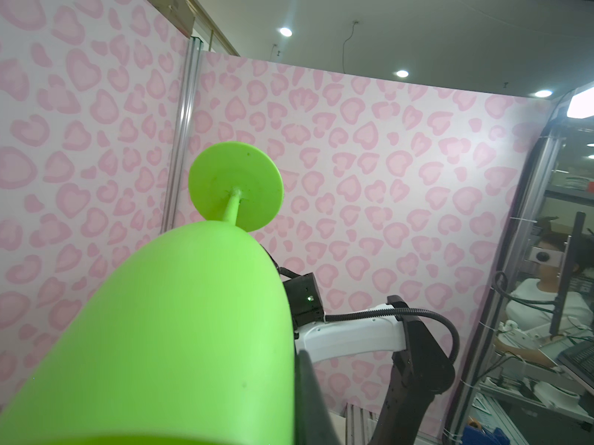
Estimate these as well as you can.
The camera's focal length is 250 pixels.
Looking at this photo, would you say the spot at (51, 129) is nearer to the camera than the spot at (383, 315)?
no
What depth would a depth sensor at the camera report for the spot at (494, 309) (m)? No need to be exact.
0.68 meters
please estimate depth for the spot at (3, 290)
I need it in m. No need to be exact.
0.47 meters
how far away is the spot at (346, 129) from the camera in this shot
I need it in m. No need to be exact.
0.76 meters
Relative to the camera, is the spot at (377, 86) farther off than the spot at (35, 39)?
yes
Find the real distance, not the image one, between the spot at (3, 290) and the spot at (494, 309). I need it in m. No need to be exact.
1.12 meters
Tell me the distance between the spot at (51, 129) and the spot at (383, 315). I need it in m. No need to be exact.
0.72 meters
